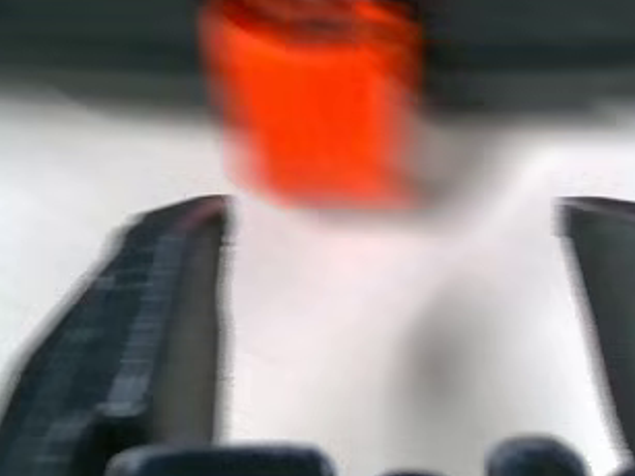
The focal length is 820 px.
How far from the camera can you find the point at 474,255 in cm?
15.8

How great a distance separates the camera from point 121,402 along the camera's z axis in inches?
2.54

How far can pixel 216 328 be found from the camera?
8.9cm

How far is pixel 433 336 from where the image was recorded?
0.152 metres

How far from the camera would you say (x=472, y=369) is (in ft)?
0.487

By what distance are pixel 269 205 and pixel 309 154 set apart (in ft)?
0.061

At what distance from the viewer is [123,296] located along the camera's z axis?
75mm

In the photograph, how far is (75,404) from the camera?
6.5 centimetres

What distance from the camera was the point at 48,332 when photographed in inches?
2.79

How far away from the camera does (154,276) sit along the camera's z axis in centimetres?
7.8

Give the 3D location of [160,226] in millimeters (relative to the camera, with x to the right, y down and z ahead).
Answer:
(-16, -1, 86)

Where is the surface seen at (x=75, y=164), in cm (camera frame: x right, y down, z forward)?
(-5.3, -1.6, 17.9)

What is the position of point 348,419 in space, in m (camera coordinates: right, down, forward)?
(0.006, 0.032, 0.148)
